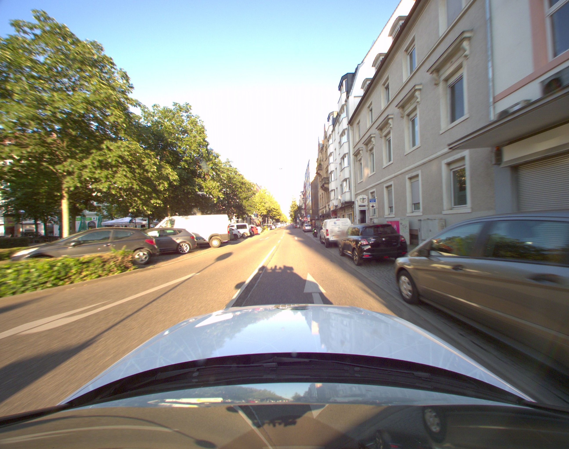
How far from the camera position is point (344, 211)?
26878 mm

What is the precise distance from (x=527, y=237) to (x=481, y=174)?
7.32 metres

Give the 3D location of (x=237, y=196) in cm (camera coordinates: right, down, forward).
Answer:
(-781, -395, 3246)

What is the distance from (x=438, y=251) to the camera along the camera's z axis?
3.29m

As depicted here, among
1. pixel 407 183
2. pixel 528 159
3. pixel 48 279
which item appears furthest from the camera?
pixel 407 183

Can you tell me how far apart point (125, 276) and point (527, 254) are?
871 cm

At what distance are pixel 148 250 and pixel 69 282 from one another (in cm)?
306

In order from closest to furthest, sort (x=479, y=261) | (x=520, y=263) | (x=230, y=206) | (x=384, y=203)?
1. (x=520, y=263)
2. (x=479, y=261)
3. (x=384, y=203)
4. (x=230, y=206)

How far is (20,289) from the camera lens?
4.71 m

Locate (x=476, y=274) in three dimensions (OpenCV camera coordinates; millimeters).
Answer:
(2125, 574, 2413)

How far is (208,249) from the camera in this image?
1380 cm

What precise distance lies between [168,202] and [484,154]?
16.8 metres

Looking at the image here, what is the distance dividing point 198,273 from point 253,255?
4.24m

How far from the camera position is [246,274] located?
22.1 feet

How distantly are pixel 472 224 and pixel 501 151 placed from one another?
19.7 feet

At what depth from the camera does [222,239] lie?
14.8 metres

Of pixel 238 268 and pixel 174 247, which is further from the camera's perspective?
pixel 174 247

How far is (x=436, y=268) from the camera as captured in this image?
3096 mm

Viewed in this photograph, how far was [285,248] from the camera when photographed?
13.8 meters

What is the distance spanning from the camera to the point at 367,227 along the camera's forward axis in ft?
24.6

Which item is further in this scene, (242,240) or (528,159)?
(242,240)

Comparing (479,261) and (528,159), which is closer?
(479,261)

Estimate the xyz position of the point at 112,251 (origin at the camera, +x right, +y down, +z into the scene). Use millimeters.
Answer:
(-6392, 1019, 7733)
